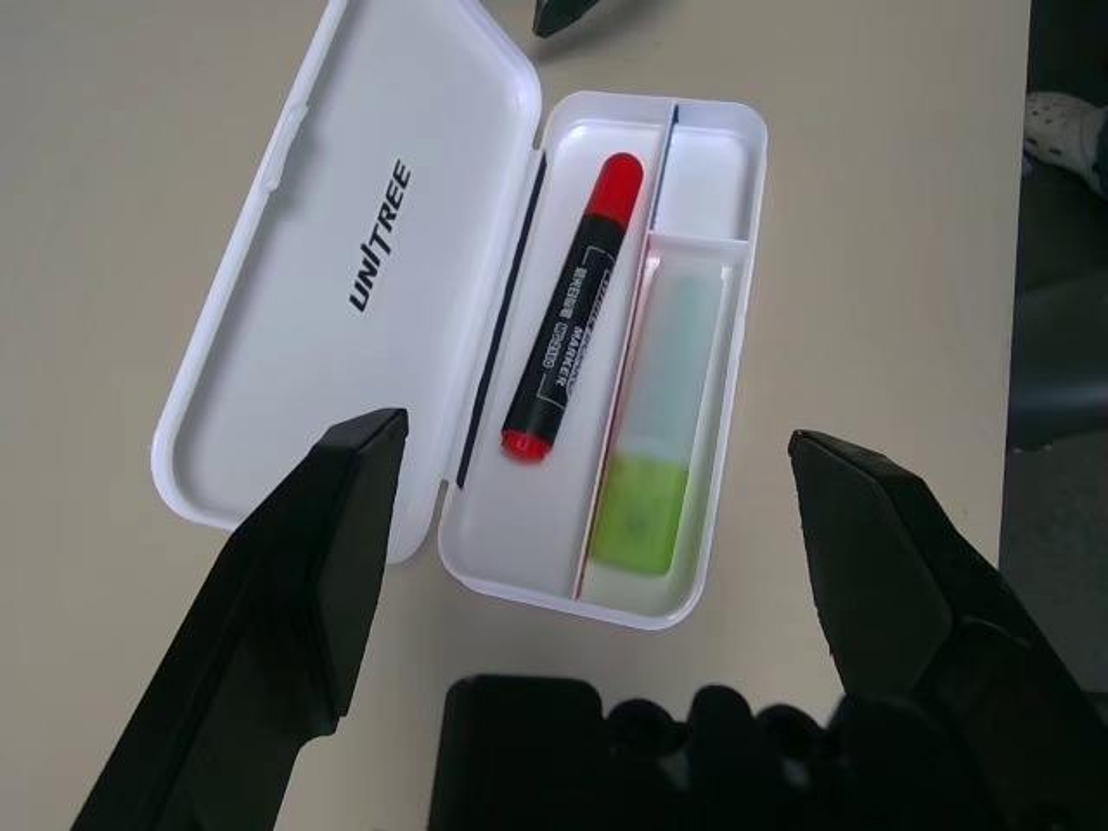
width (the lime-green highlighter) (cm)	2.7
required jaw opening for the black marker (cm)	1.7
d(the black marker at x=544, y=390, the lime-green highlighter at x=644, y=483) (cm)	4.6
the lime-green highlighter distance to camera (cm)	21.7
the black marker depth estimate (cm)	23.1
